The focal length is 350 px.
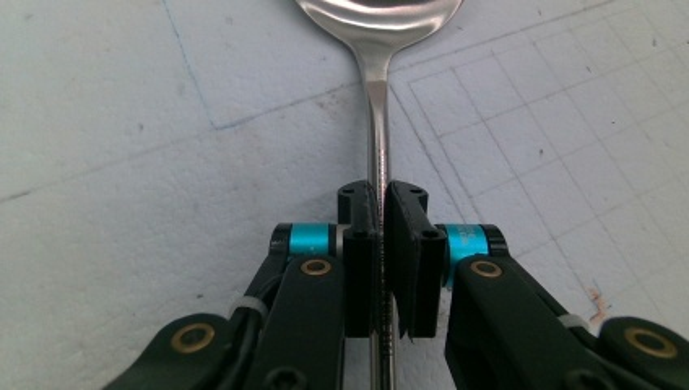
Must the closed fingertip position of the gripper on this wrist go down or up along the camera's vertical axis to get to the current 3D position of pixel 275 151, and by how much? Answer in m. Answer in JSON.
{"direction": "up", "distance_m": 0.022}

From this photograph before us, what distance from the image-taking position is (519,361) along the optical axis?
0.162 feet

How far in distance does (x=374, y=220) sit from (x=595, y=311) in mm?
84

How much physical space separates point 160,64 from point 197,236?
6.6cm

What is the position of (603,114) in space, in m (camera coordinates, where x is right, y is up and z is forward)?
(0.102, 0.032, 0.137)

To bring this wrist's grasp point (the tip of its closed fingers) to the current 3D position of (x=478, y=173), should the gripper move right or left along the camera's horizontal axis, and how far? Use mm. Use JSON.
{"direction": "right", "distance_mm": 37}

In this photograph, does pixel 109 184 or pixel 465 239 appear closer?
pixel 465 239

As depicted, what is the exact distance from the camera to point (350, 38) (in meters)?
0.123

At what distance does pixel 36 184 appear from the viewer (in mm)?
108

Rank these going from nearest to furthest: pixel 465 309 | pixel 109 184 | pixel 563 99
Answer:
1. pixel 465 309
2. pixel 109 184
3. pixel 563 99

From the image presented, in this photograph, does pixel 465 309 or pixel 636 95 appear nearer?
pixel 465 309

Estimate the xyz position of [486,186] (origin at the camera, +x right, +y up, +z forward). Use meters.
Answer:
(0.049, 0.003, 0.123)

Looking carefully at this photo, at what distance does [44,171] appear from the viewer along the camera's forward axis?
110 mm

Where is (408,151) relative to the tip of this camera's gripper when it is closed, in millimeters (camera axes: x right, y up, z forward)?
(13, 23, 10)

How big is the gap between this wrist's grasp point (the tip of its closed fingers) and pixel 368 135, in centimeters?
3.0

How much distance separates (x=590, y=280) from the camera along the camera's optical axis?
0.115 metres

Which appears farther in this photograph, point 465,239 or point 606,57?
point 606,57

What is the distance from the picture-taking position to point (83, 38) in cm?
12.6

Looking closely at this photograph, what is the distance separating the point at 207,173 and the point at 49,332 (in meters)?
0.061

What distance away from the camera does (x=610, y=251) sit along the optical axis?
119 millimetres

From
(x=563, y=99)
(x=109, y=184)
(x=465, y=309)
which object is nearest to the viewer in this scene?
(x=465, y=309)

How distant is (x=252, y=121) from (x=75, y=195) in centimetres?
5.9

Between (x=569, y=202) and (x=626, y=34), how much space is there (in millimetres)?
89

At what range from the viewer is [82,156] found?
112 millimetres

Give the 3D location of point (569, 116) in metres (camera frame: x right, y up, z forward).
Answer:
(0.087, 0.031, 0.136)

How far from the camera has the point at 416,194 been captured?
0.091 m

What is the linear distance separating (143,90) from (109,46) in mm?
23
